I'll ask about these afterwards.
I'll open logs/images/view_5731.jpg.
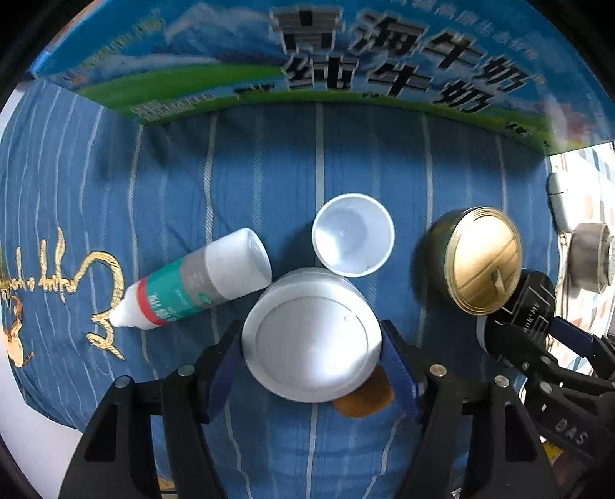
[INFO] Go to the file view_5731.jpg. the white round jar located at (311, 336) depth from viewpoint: 3.7 inches.
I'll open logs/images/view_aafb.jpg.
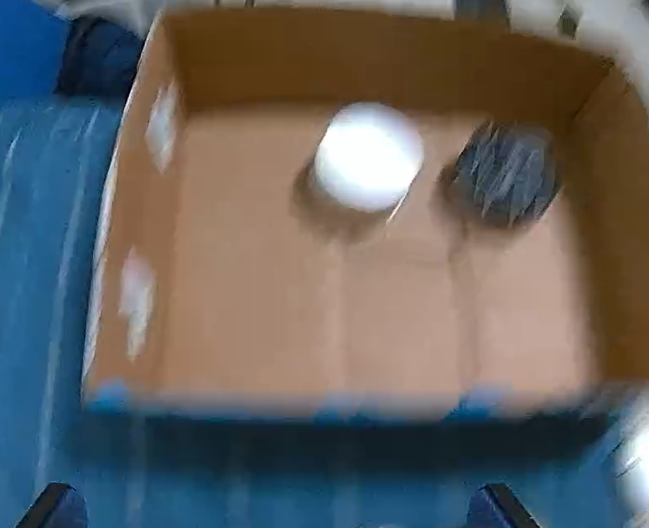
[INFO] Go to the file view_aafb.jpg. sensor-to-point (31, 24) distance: 25.3 inches.
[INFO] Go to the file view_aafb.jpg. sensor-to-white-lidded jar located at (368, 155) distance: 12.9 inches.
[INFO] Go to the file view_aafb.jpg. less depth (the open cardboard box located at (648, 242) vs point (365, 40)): The open cardboard box located at (648, 242).
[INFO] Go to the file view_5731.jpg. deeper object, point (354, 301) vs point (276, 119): Point (276, 119).
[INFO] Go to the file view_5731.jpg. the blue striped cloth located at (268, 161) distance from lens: 5.9 inches.
